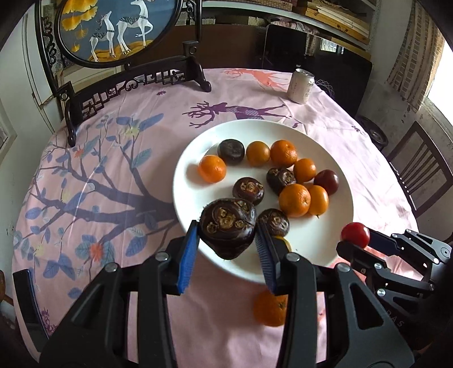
[request] In a left-to-right scan of the image, is the white plate located at (312, 237) met after or before the midpoint?
[reply] after
[request] Cropping away the half of the image with the part of the white plate located at (312, 237), which half would be kept, left or right?
[reply] left
[request] If the orange located at (211, 166) and the dark wrinkled fruit located at (227, 220) were towed in a line straight toward the camera, would the orange located at (211, 166) be in front?
[reply] no
[request] Suppose you list the objects from nearest to farthest relative to the camera. Is the orange located at (211, 166) listed earlier than the dark wrinkled fruit located at (227, 220)?
[reply] no
